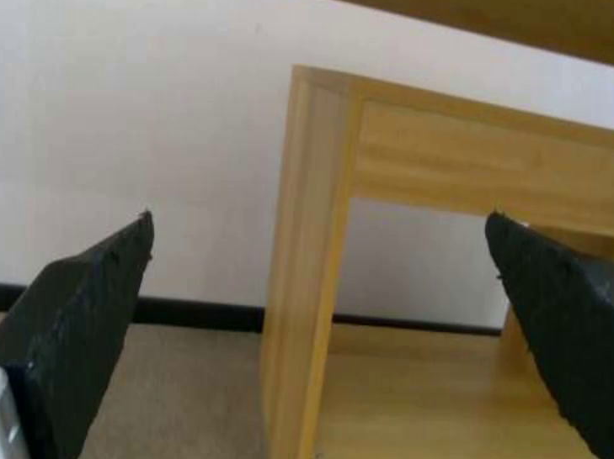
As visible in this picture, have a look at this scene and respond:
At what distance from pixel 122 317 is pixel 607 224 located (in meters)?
0.53

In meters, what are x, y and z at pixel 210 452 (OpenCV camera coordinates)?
(-0.158, 0.272, 0.651)

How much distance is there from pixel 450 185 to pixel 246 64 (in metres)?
0.53

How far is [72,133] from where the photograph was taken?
0.79 m

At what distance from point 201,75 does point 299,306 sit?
1.521 ft

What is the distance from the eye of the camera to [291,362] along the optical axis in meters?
0.55

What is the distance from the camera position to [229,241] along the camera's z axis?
35.41 inches

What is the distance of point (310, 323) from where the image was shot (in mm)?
465

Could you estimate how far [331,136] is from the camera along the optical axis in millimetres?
446

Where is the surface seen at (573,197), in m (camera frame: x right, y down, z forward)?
(0.289, -0.026, 0.453)

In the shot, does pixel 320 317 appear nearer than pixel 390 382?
Yes

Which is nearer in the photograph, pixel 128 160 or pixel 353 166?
pixel 353 166

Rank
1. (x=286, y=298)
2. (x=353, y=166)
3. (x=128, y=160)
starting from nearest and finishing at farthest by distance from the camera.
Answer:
(x=353, y=166) → (x=286, y=298) → (x=128, y=160)

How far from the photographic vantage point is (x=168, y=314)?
0.90 metres

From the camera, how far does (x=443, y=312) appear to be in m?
1.03

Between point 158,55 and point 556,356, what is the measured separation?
0.82 metres

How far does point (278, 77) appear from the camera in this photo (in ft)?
2.76
